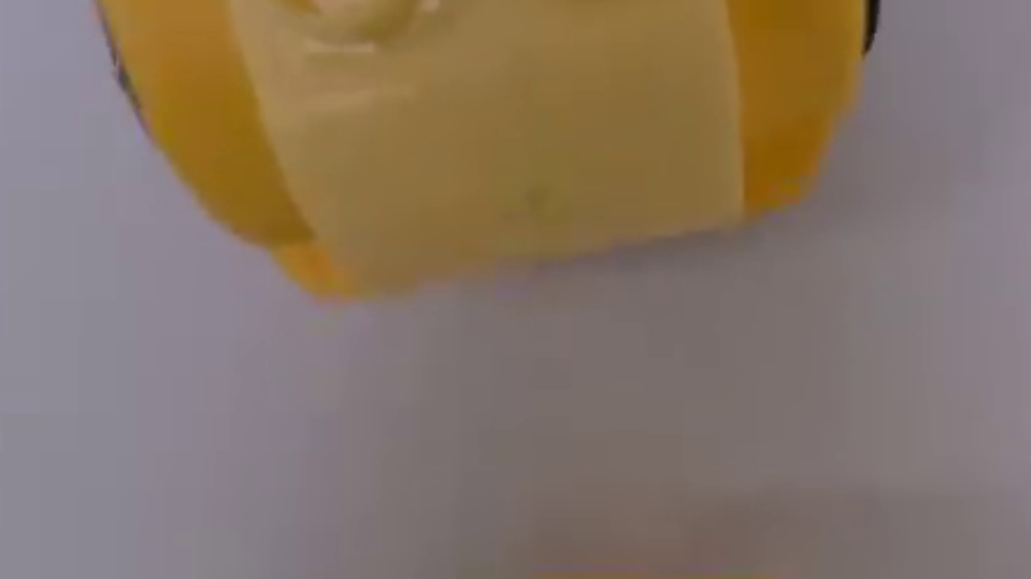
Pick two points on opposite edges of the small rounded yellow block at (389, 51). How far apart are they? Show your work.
Real size ≈ 5.4 cm
Endpoints: (117, 51), (861, 51)
Size in the image = 861 - 117 = 744 px
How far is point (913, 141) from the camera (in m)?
0.100
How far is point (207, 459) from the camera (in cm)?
11.2
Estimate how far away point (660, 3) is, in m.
0.060
